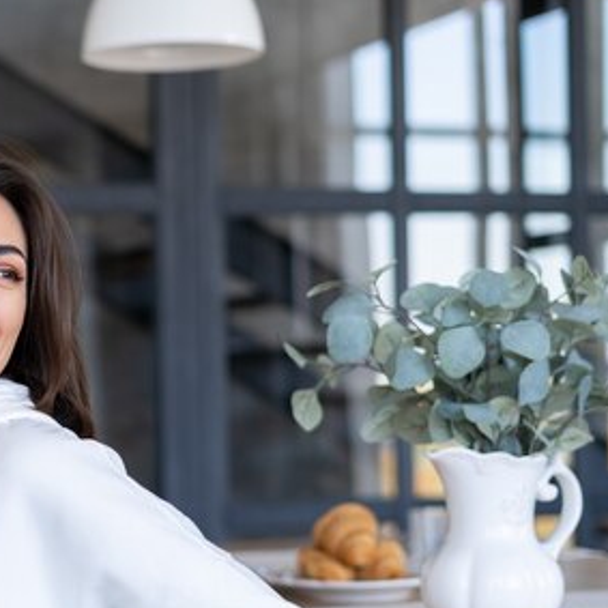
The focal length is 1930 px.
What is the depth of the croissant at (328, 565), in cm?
302.0
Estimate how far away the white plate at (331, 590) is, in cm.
294.9
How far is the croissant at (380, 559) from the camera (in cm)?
299.6
